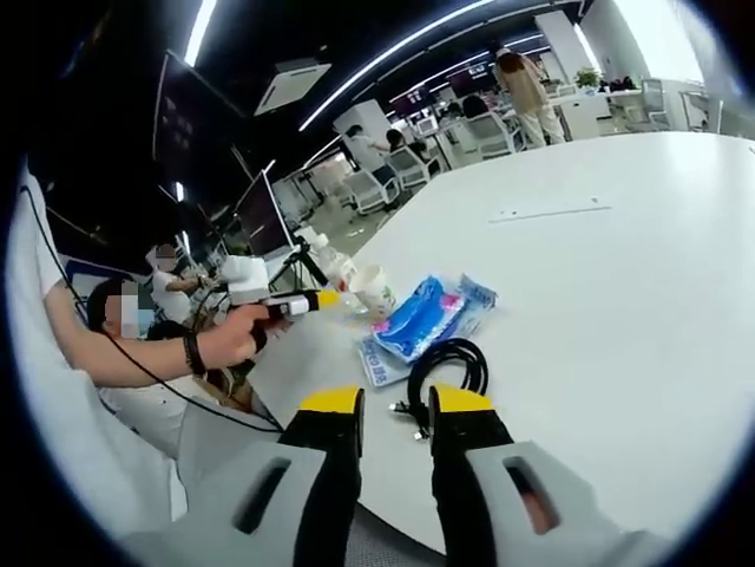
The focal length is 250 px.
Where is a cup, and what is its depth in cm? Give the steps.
Location: (371, 288)
Opposite edges: (362, 303), (387, 281)
Size in pixels = sqrt((387 - 362)**2 + (303 - 281)**2) = 33 px
Physical size ~ 5.7 cm
Distance = focal length * physical size / size in pixels = 250 * 5.7 / 33 = 43.2 cm
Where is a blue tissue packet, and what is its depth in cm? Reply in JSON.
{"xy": [441, 312], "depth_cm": 35.2}
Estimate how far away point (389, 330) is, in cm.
35.2
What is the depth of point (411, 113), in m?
3.15
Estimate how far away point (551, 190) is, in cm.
49.1
